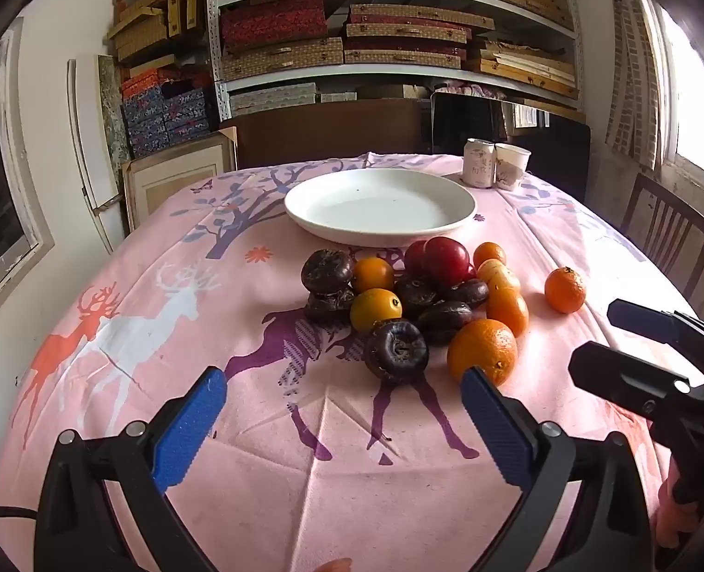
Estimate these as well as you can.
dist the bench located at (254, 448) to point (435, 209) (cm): 37.0
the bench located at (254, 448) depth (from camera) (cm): 14.5
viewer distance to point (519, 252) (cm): 30.6
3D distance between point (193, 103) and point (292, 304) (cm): 138.5
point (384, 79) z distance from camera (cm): 109.8
